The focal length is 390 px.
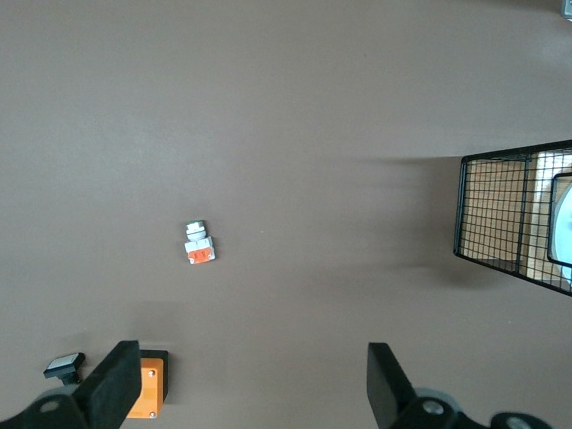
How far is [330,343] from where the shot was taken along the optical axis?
24.64 inches

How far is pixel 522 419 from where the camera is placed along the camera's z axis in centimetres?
9.7

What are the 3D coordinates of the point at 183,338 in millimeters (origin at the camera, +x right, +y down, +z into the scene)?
(-165, 199, 616)

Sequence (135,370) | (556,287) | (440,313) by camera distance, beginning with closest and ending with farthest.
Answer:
(135,370) < (556,287) < (440,313)

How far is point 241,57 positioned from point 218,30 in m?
0.052

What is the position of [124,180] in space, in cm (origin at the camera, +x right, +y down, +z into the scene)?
(-25.0, -5.3, 59.3)

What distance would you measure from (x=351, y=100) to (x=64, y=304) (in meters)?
0.553

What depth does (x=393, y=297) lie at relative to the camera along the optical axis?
625 mm

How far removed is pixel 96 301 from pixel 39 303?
0.090 metres

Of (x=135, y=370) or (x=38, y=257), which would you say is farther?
(x=38, y=257)

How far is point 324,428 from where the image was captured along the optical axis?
0.637 meters

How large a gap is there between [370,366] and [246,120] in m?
0.501

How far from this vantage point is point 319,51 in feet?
1.940

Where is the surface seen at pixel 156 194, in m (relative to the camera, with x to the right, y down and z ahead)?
(-0.201, -0.031, 0.597)

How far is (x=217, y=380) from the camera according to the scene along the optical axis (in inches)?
24.53

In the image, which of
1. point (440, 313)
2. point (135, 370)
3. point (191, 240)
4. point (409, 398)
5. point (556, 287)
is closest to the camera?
point (409, 398)

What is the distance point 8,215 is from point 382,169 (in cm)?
58.6

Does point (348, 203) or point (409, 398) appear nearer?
point (409, 398)

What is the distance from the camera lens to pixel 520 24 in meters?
0.603

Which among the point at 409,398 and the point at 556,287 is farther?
the point at 556,287

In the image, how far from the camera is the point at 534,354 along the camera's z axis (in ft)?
2.106

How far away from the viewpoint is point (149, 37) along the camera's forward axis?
0.578 meters

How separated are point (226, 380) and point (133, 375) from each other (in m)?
0.526
